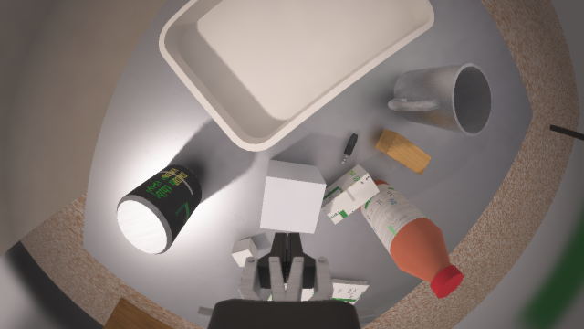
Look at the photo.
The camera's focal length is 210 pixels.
How much distance separates the camera from the plug at (349, 146)?
~263 millimetres

Report the depth value at the block at (292, 196).
~220 millimetres

Estimate the true distance between the mug at (442, 90) and the block at (292, 196).
~189 millimetres

